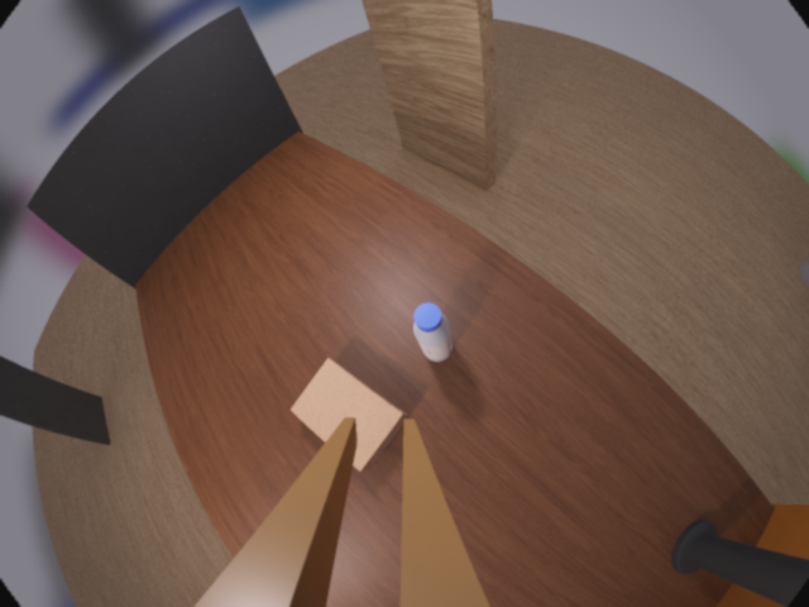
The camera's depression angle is 62 degrees.
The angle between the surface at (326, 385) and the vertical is 90 degrees.
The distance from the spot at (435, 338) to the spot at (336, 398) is 0.159 metres.
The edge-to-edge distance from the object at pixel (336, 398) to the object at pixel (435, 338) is 0.082 metres.
